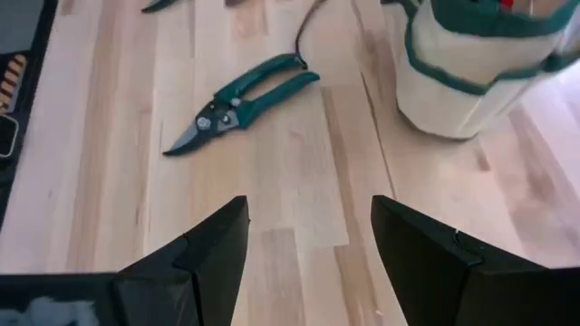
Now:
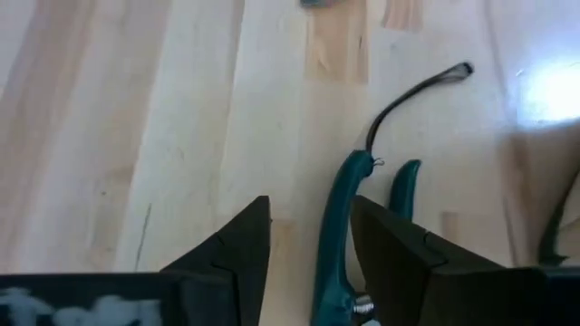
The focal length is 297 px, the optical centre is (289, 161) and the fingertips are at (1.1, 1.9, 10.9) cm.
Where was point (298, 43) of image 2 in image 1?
[227, 26]
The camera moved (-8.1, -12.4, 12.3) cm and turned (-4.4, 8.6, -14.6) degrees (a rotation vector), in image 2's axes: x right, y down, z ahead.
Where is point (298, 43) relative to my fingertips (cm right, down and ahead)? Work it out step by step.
In image 1: (227, 26)
Lens distortion: small
With the camera's turn undone = (227, 26) rotated by (4.4, -8.6, 14.6) degrees = (218, -26)
Parallax in x = 218 - 298 = -80 px
Pixels from centre = 218 - 289 = -71 px
Depth = (focal length * move right - pixels from centre * move ahead) / parallax = (297 * (-8.1) - (-71) * 12.3) / (-80) = (-2405.7 - (-873.3)) / (-80) = -1532.4 / (-80) = 19.2 cm
Right of the camera = (x - centre x) * depth / focal length = (298 - 289) * 19.2 / 297 = 0.6 cm
Down from the camera = (y - centre y) * depth / focal length = (43 - 161) * 19.2 / 297 = -7.6 cm
From the fingertips = (right, down, depth) - fingertips = (0.6, -7.6, 19.2) - (1.1, 1.9, 10.9) = (-0.5, -9.5, 8.3) cm
Between the fingers? no
